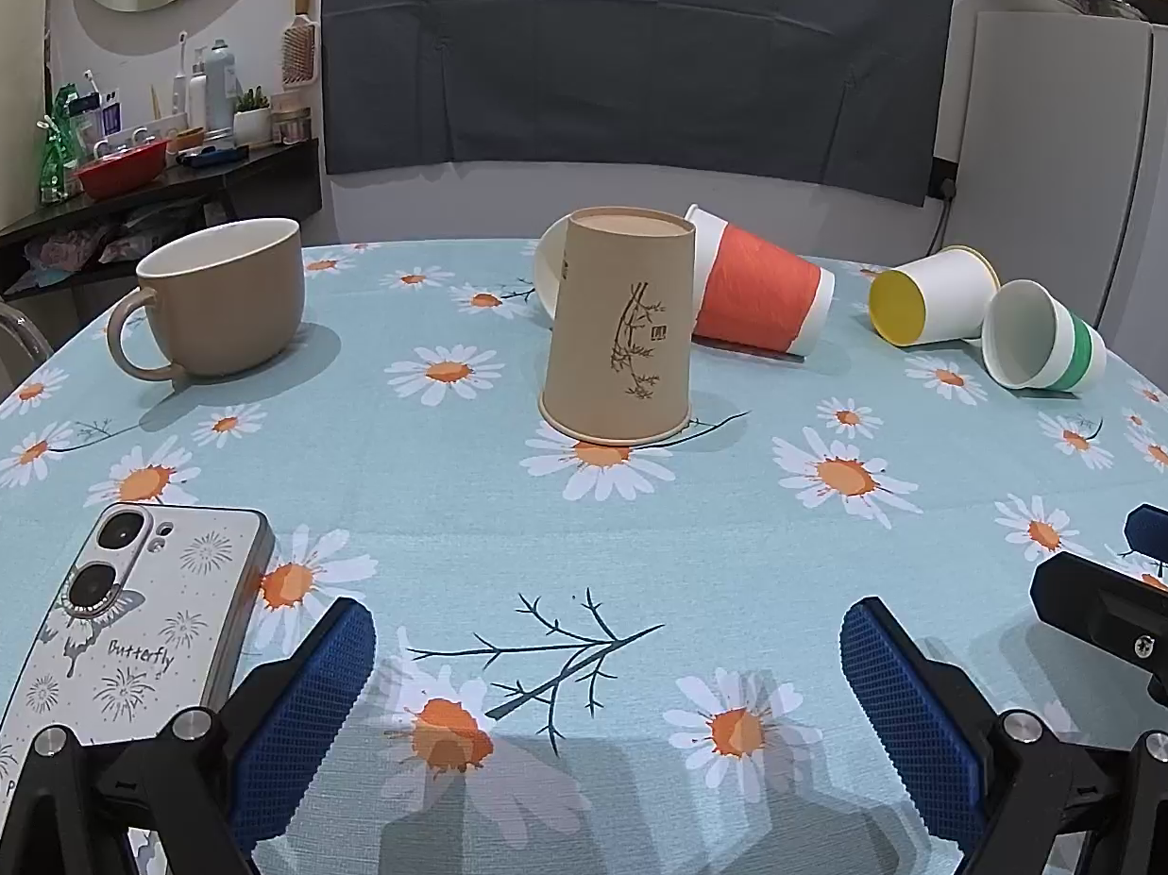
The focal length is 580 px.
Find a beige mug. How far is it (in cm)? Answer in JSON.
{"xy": [220, 295], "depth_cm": 23.2}
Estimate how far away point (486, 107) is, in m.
0.85
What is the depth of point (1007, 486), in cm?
23.4
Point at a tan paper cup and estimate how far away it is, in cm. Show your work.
Pixel: (618, 351)
Edges: (553, 324), (691, 329)
Apparent size = √((691 - 553)² + (329 - 324)²) = 138 px
Actual size ≈ 5.5 cm
Distance from the camera = focal length × actual size / apparent size = 580 × 5.5 / 138 = 23.1 cm
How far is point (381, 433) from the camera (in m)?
0.23
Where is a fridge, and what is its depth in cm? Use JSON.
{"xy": [1059, 151], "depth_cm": 66.4}
